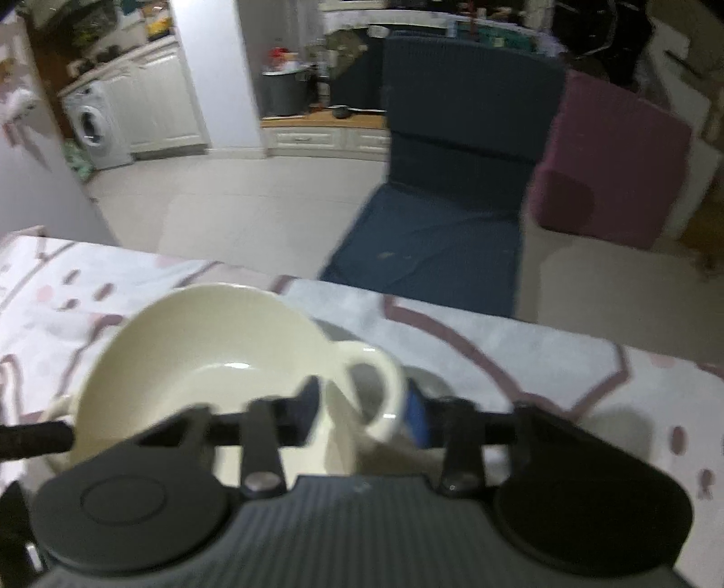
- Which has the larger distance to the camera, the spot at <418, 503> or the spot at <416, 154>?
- the spot at <416, 154>
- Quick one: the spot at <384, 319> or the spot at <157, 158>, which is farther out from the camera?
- the spot at <157, 158>
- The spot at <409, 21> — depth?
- 111.5 cm
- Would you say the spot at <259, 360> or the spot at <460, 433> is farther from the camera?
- the spot at <259, 360>
